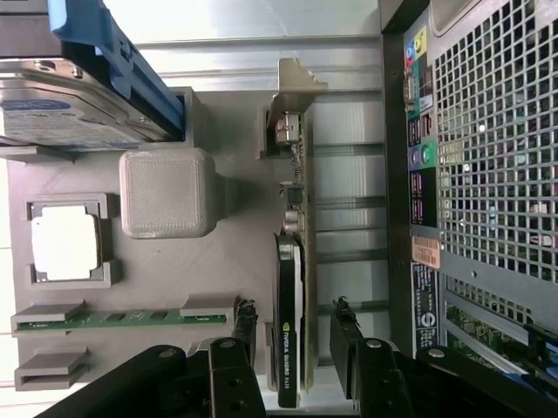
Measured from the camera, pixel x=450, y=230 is 190 mm away.
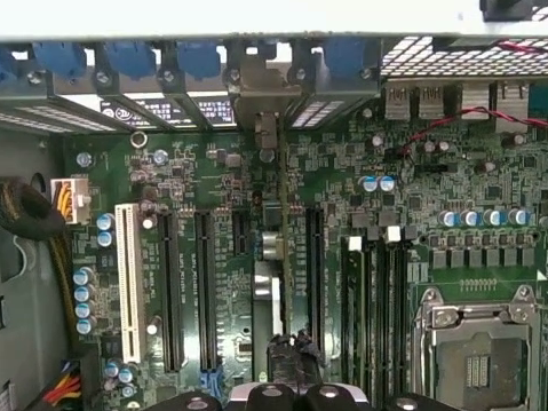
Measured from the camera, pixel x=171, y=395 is 254 mm away.
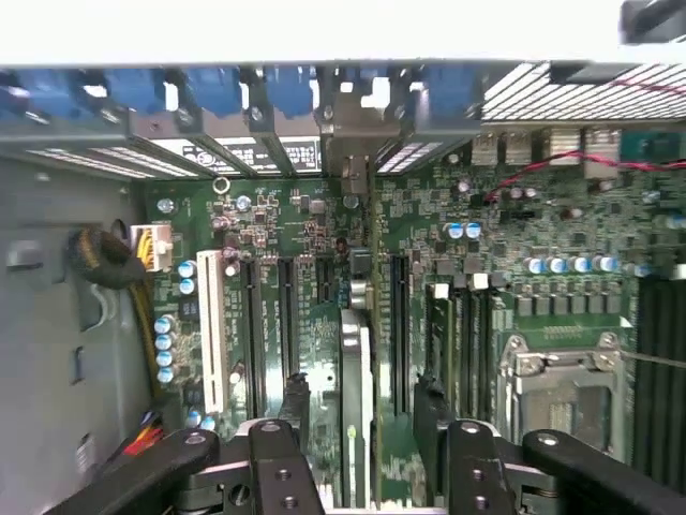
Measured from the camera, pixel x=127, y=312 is 217 mm away.
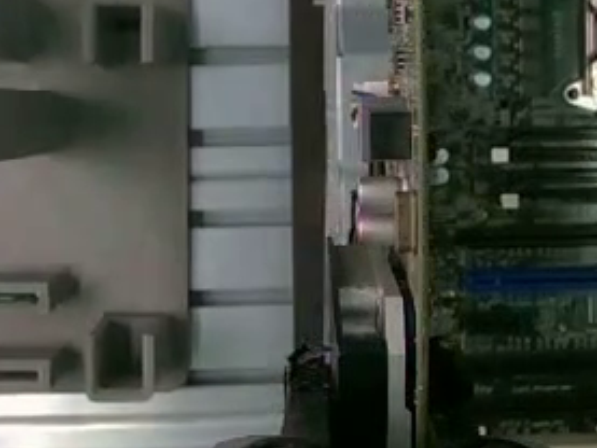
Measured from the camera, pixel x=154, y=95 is 409 mm away.
